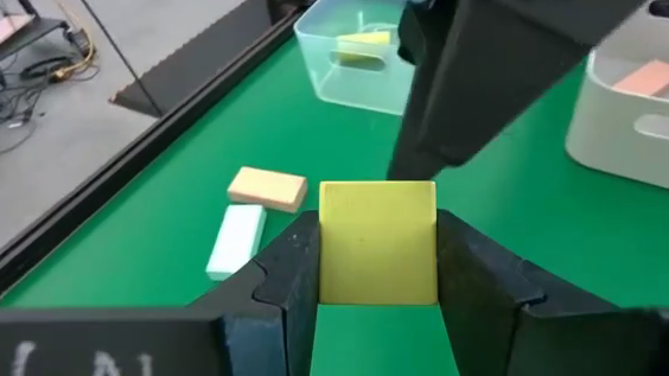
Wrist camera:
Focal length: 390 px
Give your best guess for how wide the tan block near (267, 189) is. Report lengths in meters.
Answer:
Approximately 0.031 meters.
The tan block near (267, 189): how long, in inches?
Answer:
Approximately 2.6 inches.
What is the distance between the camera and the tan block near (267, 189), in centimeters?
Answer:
Approximately 32.4 centimeters.
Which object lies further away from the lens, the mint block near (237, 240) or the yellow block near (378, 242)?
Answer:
The mint block.
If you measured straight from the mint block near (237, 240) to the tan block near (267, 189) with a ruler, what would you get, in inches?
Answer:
Approximately 2.0 inches.
